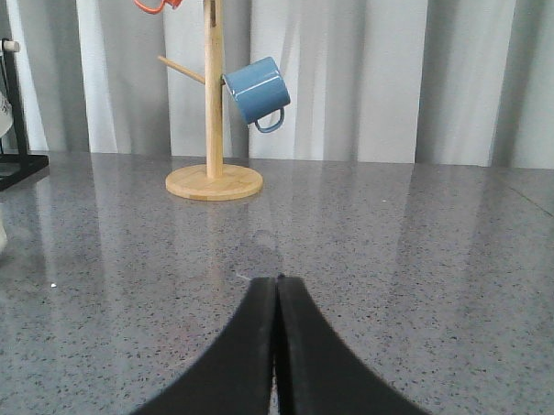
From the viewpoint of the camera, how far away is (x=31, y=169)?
64.4cm

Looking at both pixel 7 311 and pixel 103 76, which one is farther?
pixel 103 76

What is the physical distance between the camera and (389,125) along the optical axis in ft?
2.412

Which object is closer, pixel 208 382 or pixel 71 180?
pixel 208 382

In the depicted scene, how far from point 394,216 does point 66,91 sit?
583 millimetres

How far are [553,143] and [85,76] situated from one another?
0.769 meters

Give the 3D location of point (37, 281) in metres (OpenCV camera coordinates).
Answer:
(-0.197, 0.061, 0.374)

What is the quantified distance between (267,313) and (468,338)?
27.9 cm

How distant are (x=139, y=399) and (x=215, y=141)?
0.386 m

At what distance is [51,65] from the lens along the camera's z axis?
0.744 metres

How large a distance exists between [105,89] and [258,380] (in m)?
0.745

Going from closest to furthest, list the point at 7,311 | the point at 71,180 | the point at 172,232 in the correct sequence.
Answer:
the point at 7,311 → the point at 172,232 → the point at 71,180

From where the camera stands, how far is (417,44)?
0.682 metres

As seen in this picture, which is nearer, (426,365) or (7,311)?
(426,365)

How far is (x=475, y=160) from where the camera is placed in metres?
0.761

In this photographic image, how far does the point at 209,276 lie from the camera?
0.392 meters

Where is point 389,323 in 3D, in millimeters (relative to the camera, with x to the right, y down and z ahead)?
(83, 86, 338)

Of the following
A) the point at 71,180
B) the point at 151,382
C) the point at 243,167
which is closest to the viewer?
the point at 151,382

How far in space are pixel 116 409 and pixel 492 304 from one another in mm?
287

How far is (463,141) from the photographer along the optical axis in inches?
29.51

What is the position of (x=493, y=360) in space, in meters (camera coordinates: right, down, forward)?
(0.144, 0.102, 0.305)

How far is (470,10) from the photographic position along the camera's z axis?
672 mm

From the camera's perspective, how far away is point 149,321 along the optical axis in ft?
1.081
